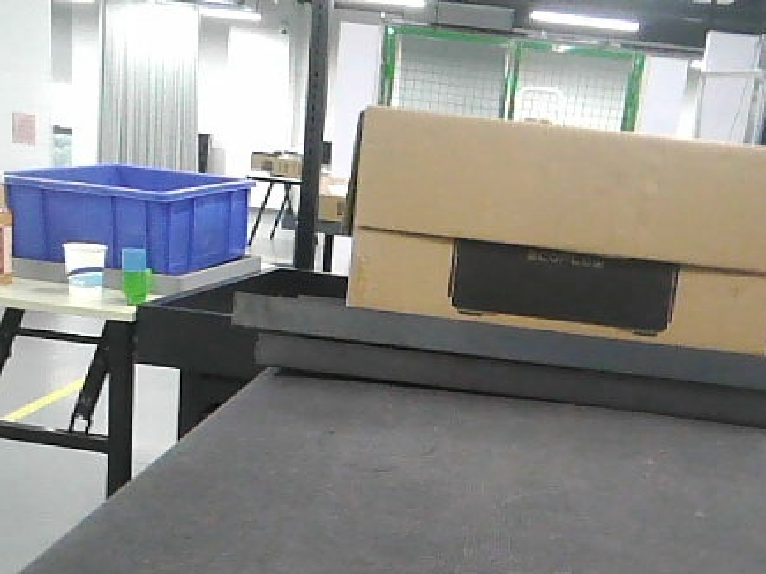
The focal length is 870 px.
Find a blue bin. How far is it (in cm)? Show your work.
Location: (186, 216)
Edge pixels: (10, 204), (246, 230)
Span in the image = sqrt((246 - 10)^2 + (230 - 204)^2) = 237 px
Physical span ≈ 46.6 cm
Depth = focal length * physical span / span in the image = 870 * 46.6 / 237 = 171.1 cm
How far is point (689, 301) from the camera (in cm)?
94.6
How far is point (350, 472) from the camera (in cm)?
68.9
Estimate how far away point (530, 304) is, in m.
0.953
